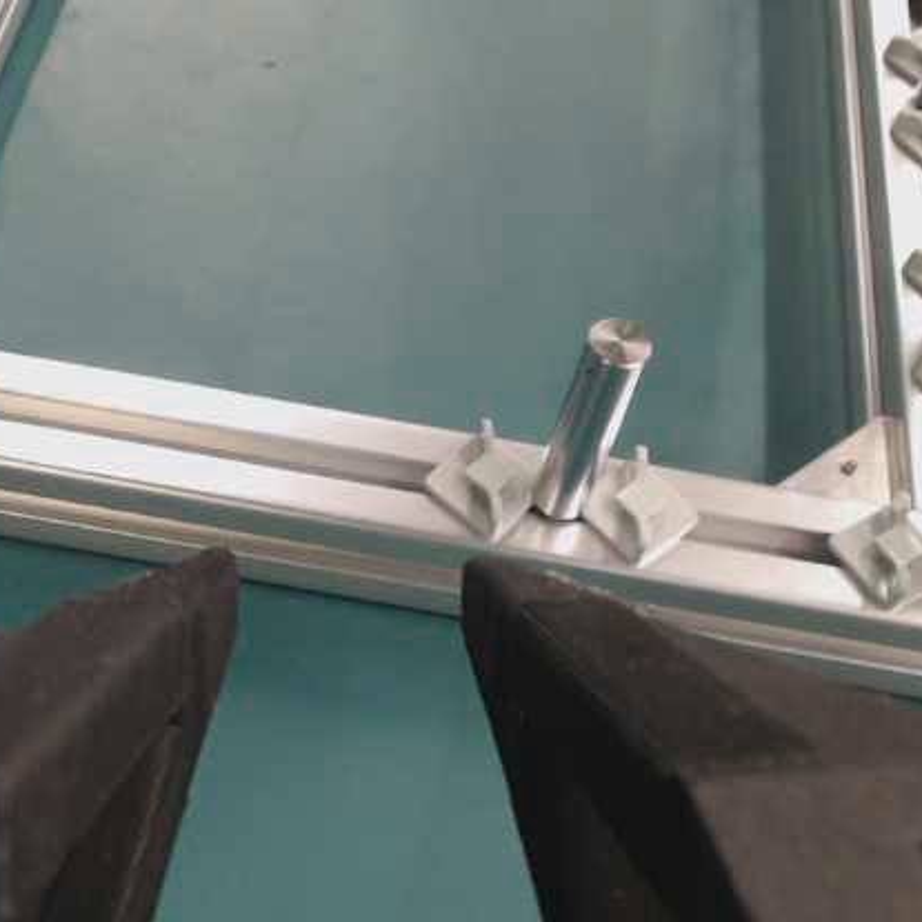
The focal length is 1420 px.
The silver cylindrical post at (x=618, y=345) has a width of 1.2 cm.
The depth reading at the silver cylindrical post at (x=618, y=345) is 26.2 cm.
